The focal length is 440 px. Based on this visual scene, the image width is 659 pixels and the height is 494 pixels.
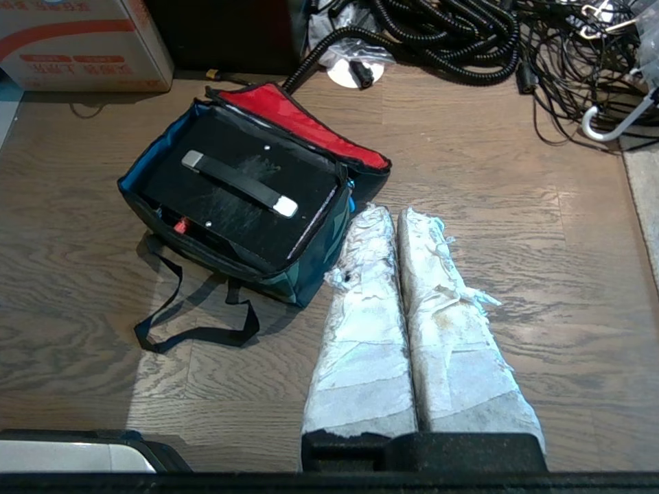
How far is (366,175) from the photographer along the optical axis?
2.346 ft

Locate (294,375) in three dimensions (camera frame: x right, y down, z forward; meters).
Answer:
(-0.052, 0.199, 0.687)

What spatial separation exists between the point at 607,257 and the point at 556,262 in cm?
8.9

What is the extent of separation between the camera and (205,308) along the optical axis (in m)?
0.738

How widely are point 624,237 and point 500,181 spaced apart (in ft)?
0.755

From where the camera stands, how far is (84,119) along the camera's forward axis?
0.905 m

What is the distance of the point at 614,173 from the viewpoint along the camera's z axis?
786 mm

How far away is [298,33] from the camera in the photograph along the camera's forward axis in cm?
84.3

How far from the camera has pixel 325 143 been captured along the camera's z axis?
2.500ft

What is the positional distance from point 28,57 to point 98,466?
776 millimetres

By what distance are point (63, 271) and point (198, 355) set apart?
0.942 ft

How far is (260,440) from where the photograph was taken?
0.654m

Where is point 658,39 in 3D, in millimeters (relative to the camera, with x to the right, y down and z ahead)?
(515, -325, 661)

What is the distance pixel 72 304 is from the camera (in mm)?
755

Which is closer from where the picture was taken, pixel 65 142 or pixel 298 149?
pixel 298 149

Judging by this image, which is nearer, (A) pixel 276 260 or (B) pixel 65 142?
(A) pixel 276 260

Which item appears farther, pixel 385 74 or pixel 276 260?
pixel 385 74

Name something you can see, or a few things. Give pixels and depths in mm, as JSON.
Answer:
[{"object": "case", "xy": [238, 220], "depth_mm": 632}]
